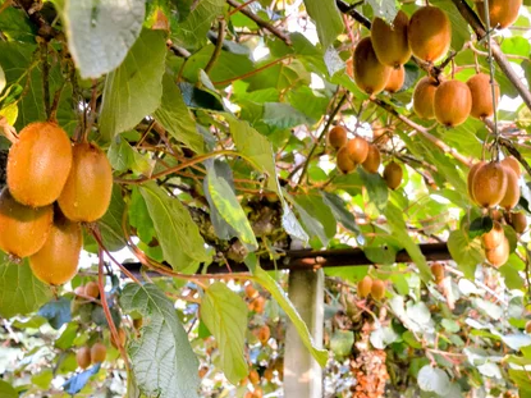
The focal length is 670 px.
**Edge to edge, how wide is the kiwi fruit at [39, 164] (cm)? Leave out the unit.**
4.3

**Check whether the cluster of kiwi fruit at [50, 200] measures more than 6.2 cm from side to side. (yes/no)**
yes

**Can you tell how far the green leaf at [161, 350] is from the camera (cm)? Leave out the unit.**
62.8

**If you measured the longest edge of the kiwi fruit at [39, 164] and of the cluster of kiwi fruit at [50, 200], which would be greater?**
cluster of kiwi fruit

